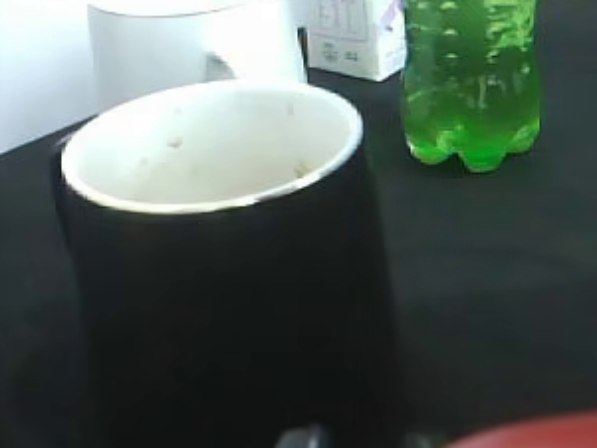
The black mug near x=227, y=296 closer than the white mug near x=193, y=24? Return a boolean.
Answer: true
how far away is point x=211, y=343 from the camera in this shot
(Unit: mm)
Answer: 236 mm, roughly.
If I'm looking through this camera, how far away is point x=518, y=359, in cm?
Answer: Roughly 29.0 cm from the viewpoint.
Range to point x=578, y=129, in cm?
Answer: 42.5 cm from the camera.
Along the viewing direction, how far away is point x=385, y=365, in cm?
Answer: Its depth is about 26.5 cm.
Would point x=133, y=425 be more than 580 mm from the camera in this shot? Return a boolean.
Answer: false
